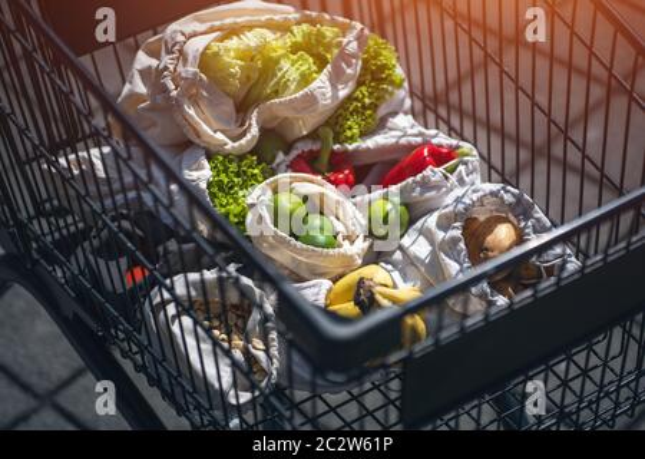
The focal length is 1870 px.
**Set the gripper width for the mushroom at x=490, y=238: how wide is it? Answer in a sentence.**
That'd be about 0.07 meters.

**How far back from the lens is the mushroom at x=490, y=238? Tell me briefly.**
2.24 meters, roughly.

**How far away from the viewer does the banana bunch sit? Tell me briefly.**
Maybe 2.17 meters.

